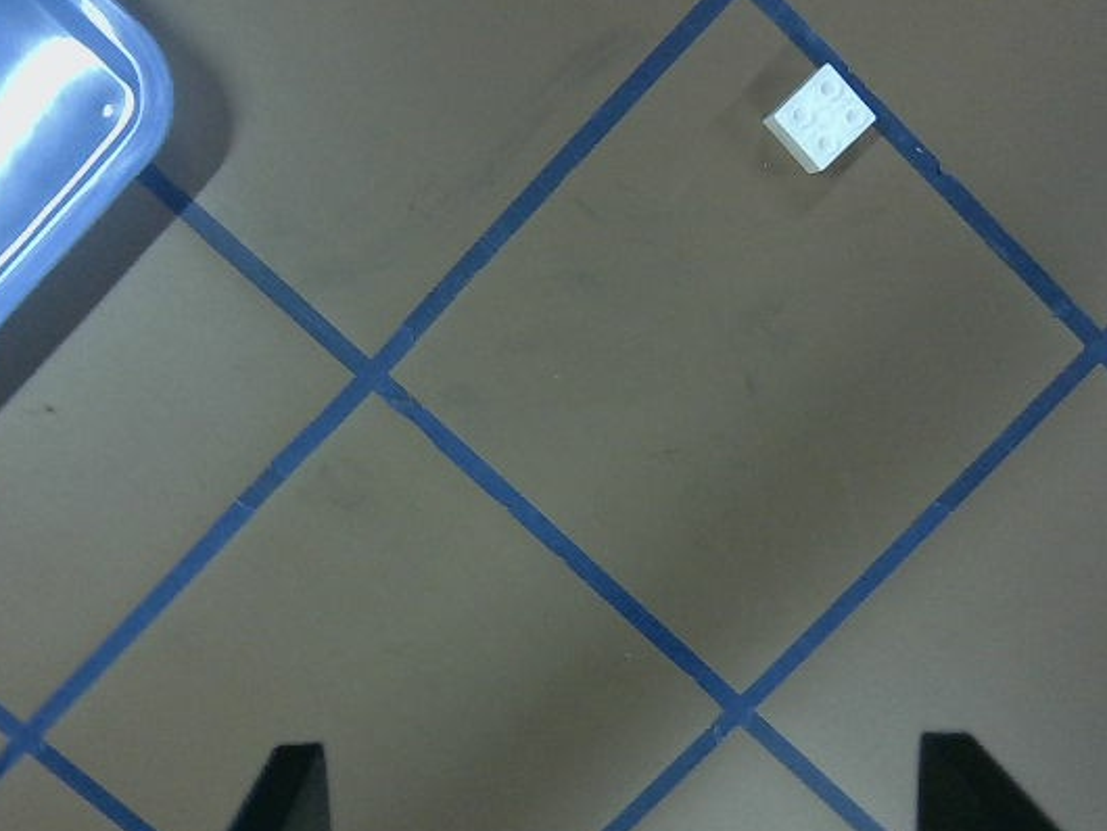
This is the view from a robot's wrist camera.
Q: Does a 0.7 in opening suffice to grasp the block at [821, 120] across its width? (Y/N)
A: N.
